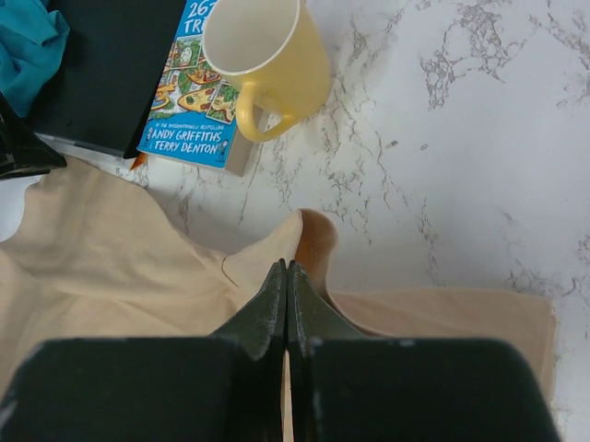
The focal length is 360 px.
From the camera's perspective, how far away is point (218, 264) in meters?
0.327

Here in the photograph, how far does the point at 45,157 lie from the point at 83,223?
0.094 m

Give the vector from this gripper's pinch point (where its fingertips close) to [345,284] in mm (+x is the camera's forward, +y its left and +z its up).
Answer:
(151, -45, -32)

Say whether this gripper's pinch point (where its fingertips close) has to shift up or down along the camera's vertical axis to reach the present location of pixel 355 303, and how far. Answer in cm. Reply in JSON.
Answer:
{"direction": "down", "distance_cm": 4.0}

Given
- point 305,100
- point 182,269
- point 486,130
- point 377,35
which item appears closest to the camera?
point 486,130

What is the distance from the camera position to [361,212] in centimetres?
30.5

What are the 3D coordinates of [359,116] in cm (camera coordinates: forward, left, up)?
(32.0, -5.9, 9.4)

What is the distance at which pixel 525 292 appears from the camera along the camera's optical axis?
0.249 m

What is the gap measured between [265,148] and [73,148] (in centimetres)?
27.3

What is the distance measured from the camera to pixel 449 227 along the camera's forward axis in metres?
0.276

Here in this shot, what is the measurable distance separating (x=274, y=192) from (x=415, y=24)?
194mm

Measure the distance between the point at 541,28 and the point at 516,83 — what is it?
4.6cm

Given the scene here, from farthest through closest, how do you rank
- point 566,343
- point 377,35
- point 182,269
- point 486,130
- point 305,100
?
point 182,269 > point 377,35 > point 305,100 > point 486,130 > point 566,343

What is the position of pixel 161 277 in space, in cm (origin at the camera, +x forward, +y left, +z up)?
(36.6, 13.4, -5.7)

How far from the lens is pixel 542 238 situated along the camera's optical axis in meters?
0.250

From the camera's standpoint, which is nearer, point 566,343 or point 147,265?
point 566,343

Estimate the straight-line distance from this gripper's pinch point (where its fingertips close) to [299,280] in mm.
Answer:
26

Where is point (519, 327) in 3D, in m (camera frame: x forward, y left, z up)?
(0.237, -0.150, -0.070)

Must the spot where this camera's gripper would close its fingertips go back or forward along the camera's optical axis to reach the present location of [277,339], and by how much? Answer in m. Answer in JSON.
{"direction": "back", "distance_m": 0.072}

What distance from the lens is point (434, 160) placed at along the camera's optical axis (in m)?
0.288

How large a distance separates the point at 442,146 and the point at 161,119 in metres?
0.283

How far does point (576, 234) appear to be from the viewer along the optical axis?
243 mm

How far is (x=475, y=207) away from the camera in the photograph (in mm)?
271

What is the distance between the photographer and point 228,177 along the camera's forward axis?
366 millimetres

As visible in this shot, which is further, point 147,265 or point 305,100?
point 147,265

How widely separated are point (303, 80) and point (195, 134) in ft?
0.440

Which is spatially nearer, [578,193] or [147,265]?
[578,193]
